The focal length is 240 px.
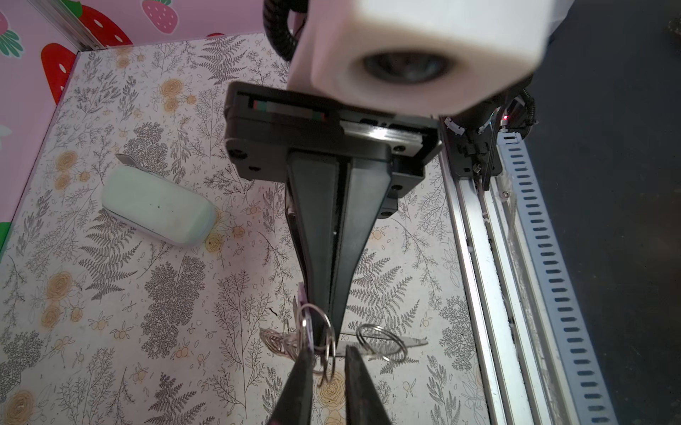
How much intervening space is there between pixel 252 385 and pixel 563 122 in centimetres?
58.8

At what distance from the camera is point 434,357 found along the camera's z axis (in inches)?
11.67

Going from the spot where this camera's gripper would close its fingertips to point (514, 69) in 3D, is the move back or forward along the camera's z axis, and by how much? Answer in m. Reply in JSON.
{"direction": "back", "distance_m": 0.057}

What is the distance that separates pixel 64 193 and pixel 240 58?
386 mm

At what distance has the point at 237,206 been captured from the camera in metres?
0.38

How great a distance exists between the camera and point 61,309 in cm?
34.8

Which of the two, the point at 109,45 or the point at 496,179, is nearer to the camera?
the point at 496,179

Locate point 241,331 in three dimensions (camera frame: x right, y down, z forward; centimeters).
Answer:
(-12.0, 13.6, 32.1)

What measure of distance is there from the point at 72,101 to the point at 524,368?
2.845 feet

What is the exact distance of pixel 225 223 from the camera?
1.214 ft

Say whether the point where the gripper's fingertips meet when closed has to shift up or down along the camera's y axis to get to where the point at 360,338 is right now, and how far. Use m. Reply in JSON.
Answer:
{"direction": "down", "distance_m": 0.087}

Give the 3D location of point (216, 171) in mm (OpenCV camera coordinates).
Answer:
(-192, -81, 400)

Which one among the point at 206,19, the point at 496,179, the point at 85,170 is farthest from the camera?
the point at 206,19

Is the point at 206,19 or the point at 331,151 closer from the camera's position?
the point at 331,151

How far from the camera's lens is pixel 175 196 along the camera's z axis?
337mm

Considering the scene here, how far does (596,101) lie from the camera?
38.7 cm

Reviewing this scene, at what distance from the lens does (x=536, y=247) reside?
325 mm

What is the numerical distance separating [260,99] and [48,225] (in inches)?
20.73

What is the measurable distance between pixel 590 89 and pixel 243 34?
2.108 feet

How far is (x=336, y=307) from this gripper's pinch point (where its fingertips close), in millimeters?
19

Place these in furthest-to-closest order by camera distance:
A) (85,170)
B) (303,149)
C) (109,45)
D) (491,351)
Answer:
(109,45) > (85,170) > (491,351) > (303,149)

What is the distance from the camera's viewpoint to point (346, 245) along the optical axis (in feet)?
0.33

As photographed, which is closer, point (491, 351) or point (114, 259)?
point (491, 351)

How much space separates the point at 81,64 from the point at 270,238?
57.1cm

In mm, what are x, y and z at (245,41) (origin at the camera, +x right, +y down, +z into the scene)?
(-174, -351, 489)

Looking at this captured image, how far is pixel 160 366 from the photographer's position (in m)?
0.32

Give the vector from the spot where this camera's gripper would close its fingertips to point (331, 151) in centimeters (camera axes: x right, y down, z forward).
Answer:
(0.1, -7.9, 0.6)
